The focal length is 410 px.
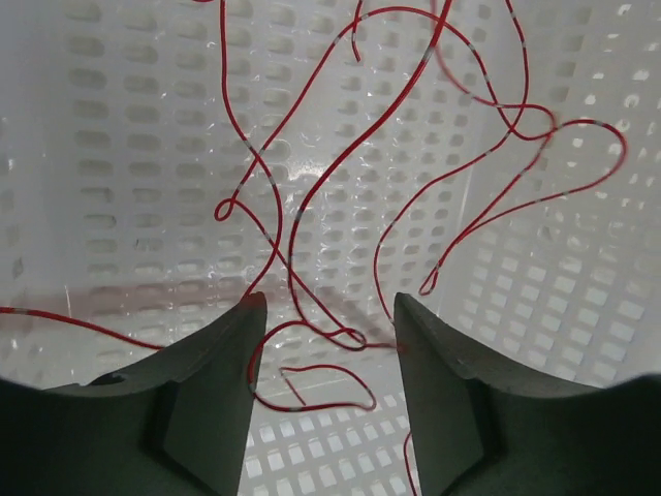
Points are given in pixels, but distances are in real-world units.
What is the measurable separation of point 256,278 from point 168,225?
43mm

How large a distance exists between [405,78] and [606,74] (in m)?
0.09

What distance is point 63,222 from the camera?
13.4 cm

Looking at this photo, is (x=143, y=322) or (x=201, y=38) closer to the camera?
(x=201, y=38)

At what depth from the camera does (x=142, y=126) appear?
0.14 meters

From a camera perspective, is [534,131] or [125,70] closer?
[125,70]

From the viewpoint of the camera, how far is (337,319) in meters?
0.20

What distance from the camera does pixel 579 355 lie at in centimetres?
19.1

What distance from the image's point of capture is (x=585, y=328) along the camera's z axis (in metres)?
0.19

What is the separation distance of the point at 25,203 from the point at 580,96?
0.727ft

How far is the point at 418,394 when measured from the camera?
109 millimetres

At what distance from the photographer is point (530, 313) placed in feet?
0.67

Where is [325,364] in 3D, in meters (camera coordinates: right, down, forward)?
(0.003, 0.057, 0.218)

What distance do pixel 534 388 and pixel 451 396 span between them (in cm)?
2.0

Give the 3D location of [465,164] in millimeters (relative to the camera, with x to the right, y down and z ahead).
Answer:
(74, -48, 199)

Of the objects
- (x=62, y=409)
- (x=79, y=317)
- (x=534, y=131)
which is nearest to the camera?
(x=62, y=409)

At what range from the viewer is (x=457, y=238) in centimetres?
21.7

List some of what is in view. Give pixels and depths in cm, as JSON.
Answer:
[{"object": "basket floor", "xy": [124, 154], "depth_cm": 13.7}]
